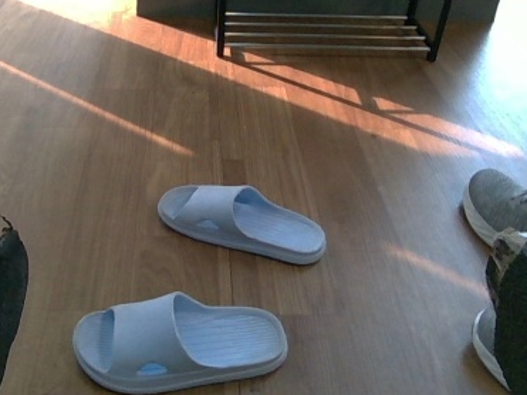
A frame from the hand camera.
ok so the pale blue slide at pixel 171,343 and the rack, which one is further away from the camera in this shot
The rack
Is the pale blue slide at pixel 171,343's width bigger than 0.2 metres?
No
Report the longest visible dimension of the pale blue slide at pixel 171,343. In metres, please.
Approx. 0.232 metres
